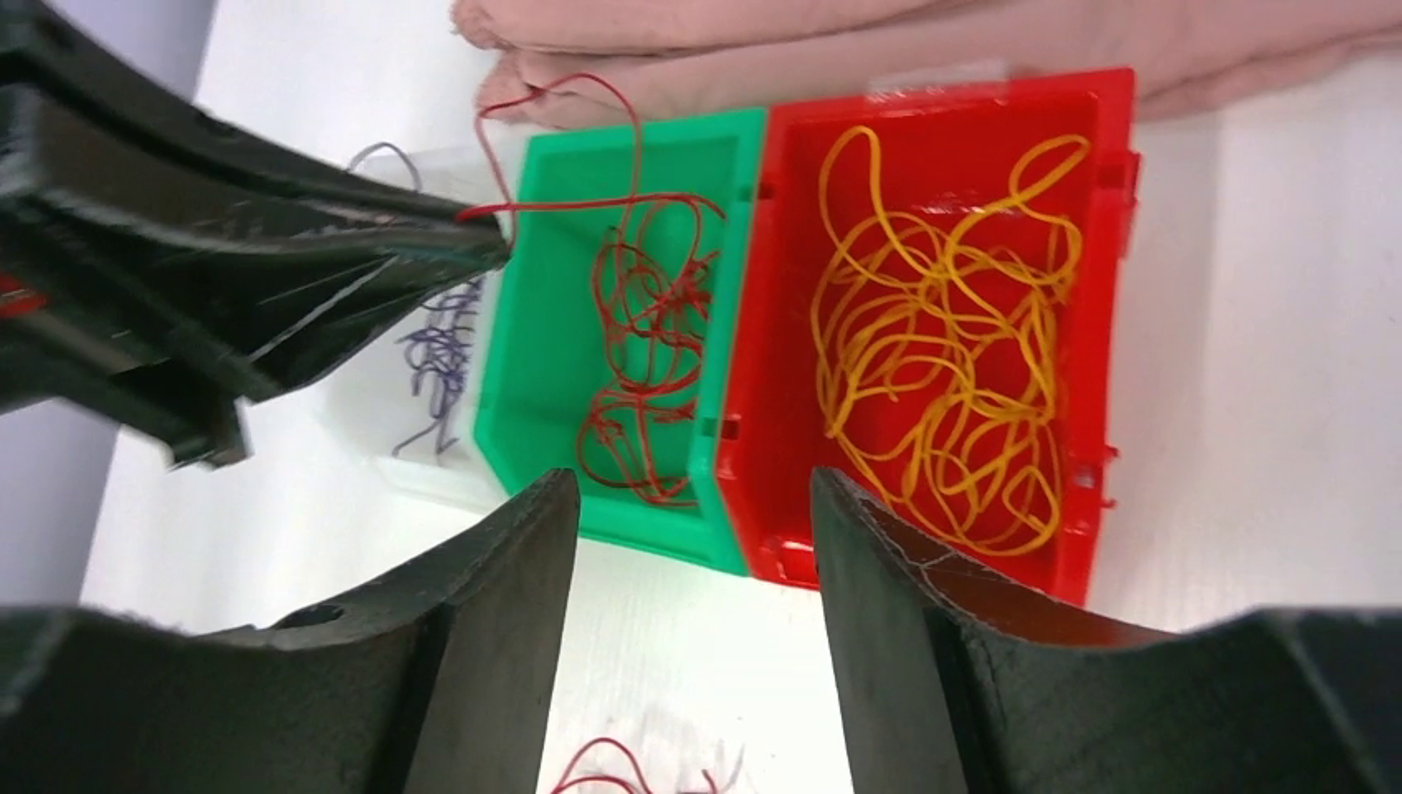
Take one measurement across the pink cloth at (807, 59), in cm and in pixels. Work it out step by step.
Real span ≈ 39.3 cm
Endpoints: (500, 59), (1344, 59)
Span in pixels = 1344 − 500 = 844 px
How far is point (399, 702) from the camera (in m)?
0.062
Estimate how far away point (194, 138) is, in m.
0.159
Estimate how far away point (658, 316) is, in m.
0.362
